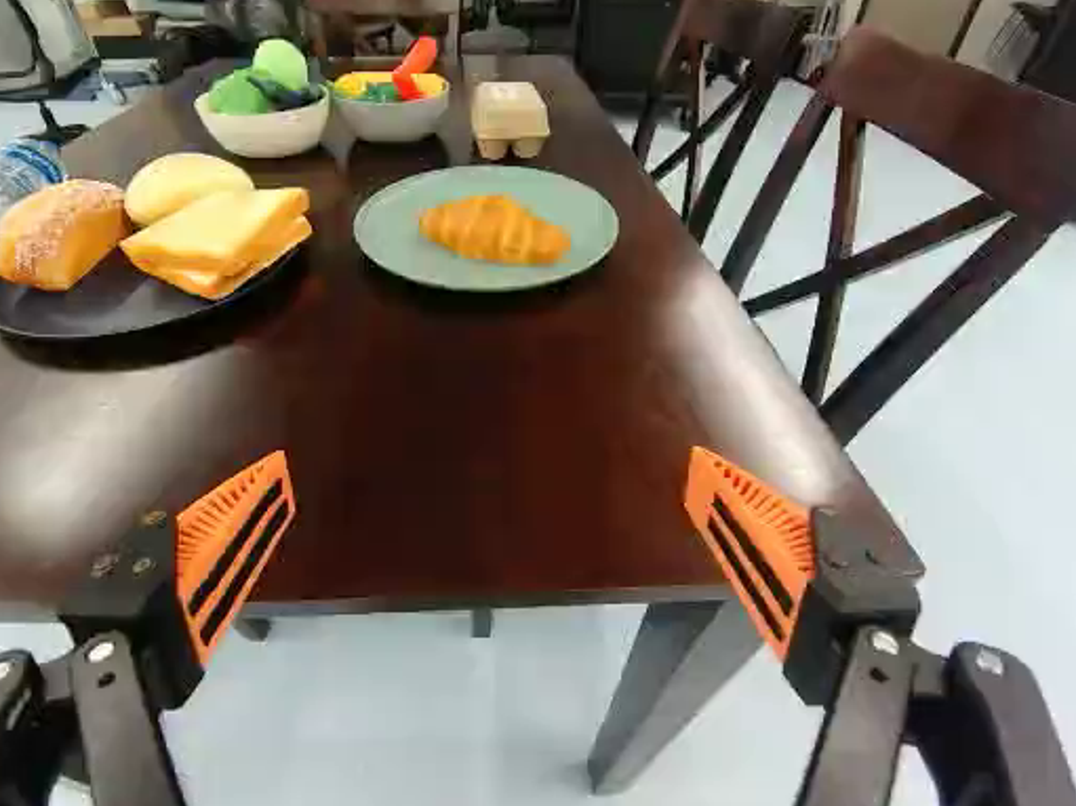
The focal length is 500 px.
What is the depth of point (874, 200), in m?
2.284
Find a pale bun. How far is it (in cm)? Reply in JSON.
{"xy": [182, 188], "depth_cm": 46.2}
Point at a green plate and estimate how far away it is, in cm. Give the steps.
Position in the image: (407, 255)
Endpoints: (354, 228), (618, 228)
Span in pixels = 618 − 354 = 264 px
Physical span ≈ 24.8 cm
Depth = focal length × physical span ÷ span in pixels = 500 × 24.8 ÷ 264 = 47.0 cm
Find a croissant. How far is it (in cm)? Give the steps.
Position in the image: (495, 226)
Endpoints: (420, 229), (565, 229)
Span in pixels = 565 − 420 = 145 px
Physical span ≈ 13.3 cm
Depth = focal length × physical span ÷ span in pixels = 500 × 13.3 ÷ 145 = 45.9 cm
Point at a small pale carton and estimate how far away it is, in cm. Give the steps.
Position in the image: (508, 112)
Endpoints: (470, 121), (548, 121)
Span in pixels = 548 − 470 = 78 px
Physical span ≈ 9.8 cm
Depth = focal length × physical span ÷ span in pixels = 500 × 9.8 ÷ 78 = 62.8 cm
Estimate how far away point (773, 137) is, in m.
2.811
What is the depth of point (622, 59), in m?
3.090
